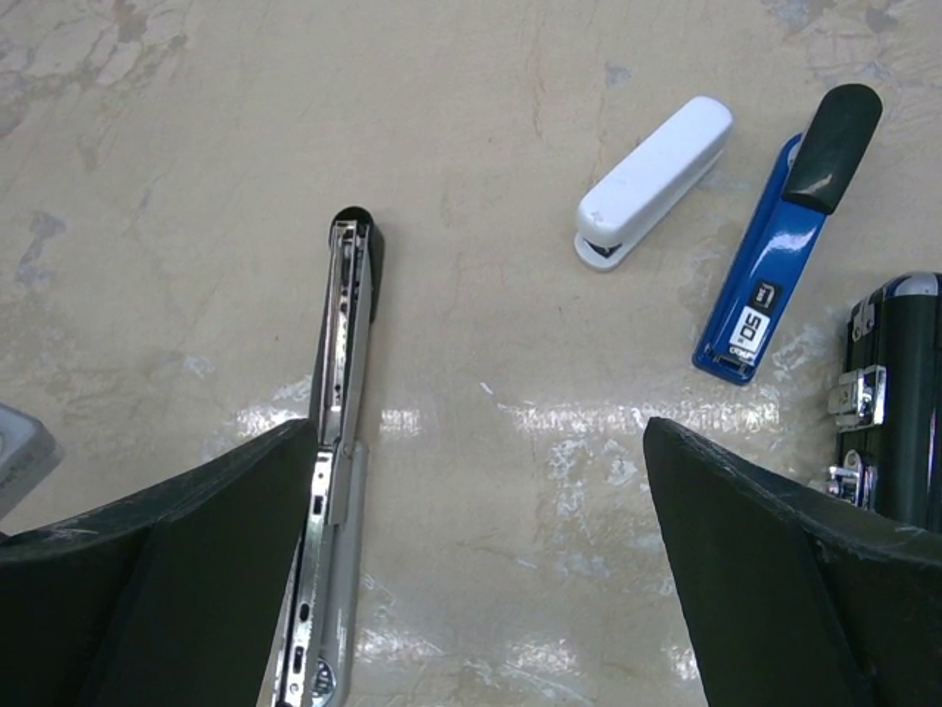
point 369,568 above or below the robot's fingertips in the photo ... below
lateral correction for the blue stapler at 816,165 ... right
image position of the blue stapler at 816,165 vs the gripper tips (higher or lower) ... higher
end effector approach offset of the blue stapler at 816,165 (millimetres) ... 164
